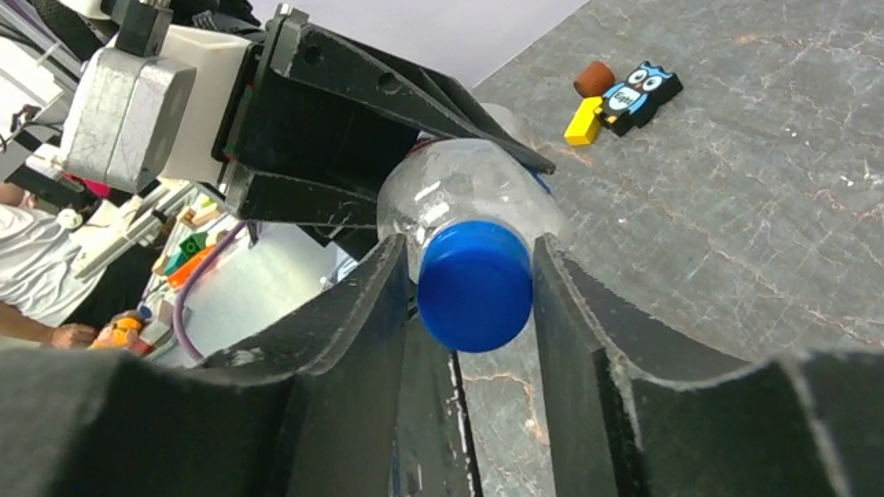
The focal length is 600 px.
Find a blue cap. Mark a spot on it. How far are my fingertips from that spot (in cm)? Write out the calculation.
Where the fingertips would meet: pixel (469, 243), depth: about 15.0 cm
Blue cap: pixel (477, 260), depth: about 14.5 cm
Forward = object depth - fingertip depth = 14.5 - 15.0 = -0.5 cm
Right of the fingertips: about 0.2 cm
Down from the fingertips: about 0.4 cm
Straight-line distance = sqrt(forward^2 + right^2 + down^2) = sqrt((-0.5)^2 + 0.2^2 + 0.4^2) = 0.7 cm
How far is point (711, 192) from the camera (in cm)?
41.3
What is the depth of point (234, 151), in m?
0.228
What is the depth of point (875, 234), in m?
0.323
